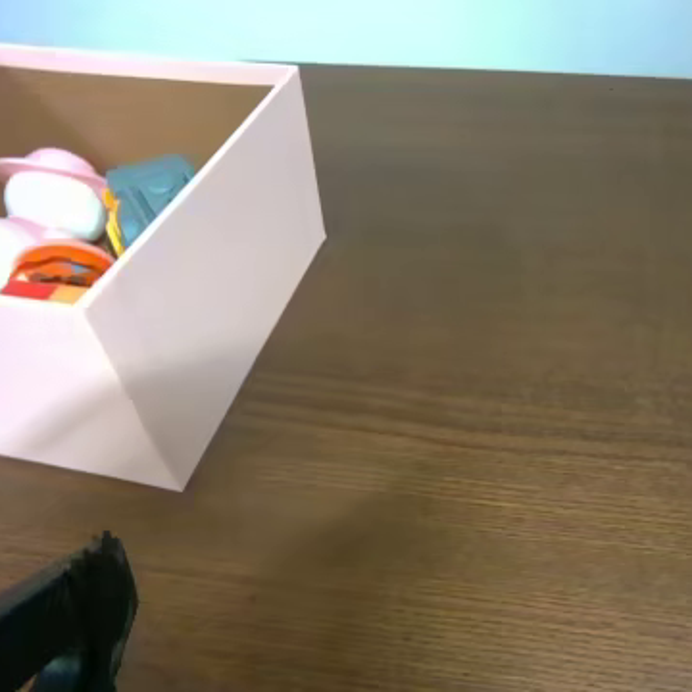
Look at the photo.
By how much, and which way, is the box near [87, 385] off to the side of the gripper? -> Left 12.0cm.
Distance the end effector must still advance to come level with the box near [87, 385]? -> Roughly 11.5cm.
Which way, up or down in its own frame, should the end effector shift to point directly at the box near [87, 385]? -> Down.
